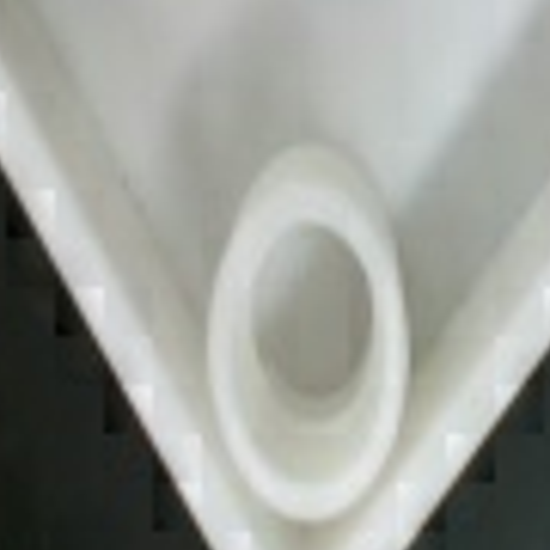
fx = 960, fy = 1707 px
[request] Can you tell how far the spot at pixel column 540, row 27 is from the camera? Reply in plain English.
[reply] The estimated depth of the spot at pixel column 540, row 27 from the camera is 197 millimetres.
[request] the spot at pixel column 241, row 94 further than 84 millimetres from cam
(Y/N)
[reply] Y
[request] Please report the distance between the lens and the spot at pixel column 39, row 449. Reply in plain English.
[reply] The distance between the camera and the spot at pixel column 39, row 449 comes out to 208 millimetres.
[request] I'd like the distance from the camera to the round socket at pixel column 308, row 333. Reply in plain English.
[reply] The photo places the round socket at pixel column 308, row 333 at a depth of 200 millimetres.
